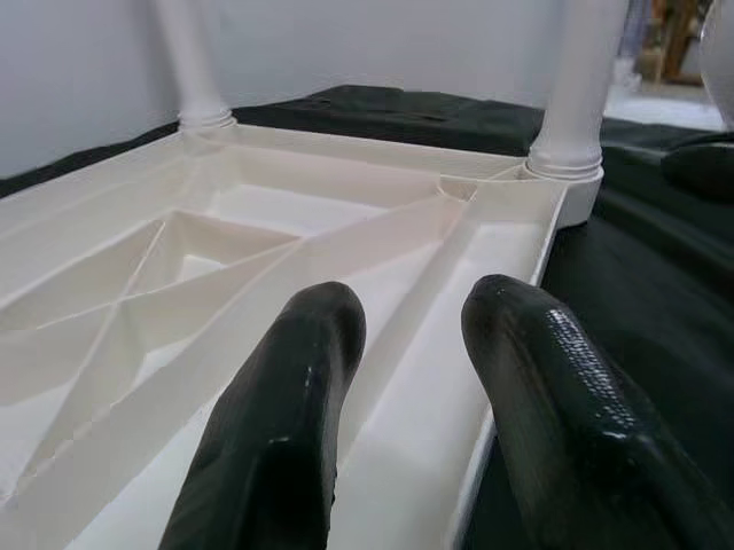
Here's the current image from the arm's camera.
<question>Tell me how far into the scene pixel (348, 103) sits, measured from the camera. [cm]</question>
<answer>64 cm, roughly.</answer>
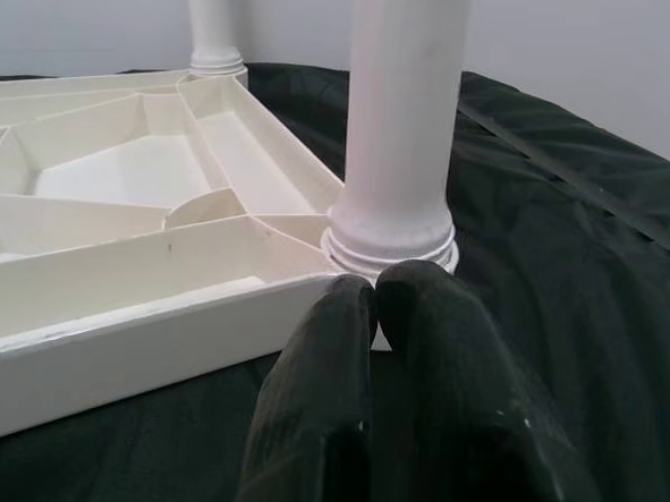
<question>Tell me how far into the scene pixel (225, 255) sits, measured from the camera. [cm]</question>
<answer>20 cm, roughly.</answer>
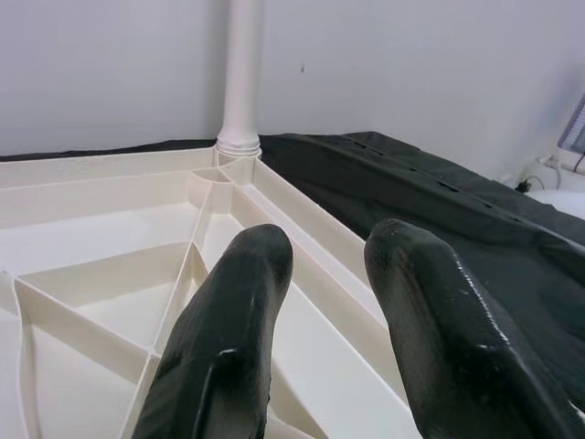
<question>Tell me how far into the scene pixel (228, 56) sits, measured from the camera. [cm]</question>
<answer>41 cm, roughly.</answer>
